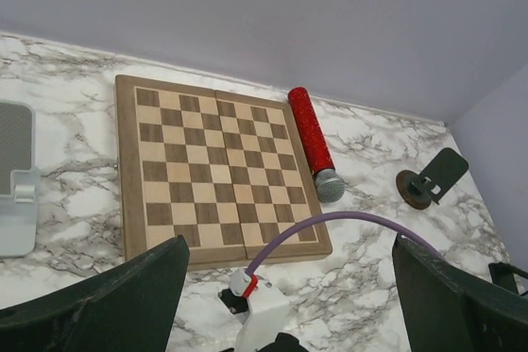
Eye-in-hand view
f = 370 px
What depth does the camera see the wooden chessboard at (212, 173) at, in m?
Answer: Around 0.520 meters.
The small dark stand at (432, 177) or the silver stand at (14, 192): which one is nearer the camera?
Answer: Going with the silver stand.
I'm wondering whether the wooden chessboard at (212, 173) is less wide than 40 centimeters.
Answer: yep
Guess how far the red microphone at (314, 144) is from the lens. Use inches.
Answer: Depth: 25.3 inches.
